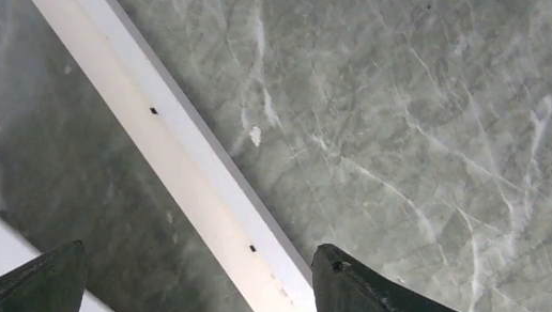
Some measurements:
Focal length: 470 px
> Give the depth of the surface at (62,112) relative to the camera. Roughly is fine.
30 centimetres
> Please give distance of the surface at (333,153) from the surface at (62,112). Roughly is fine.
18 centimetres
> What's the z-distance of the surface at (64,177) from the camera? Roughly is fine.
31 centimetres
> Report the depth value at the surface at (537,153). Roughly is fine.
24 centimetres
> Of the surface at (492,286) and the surface at (334,291), which one is farther from the camera?
the surface at (492,286)
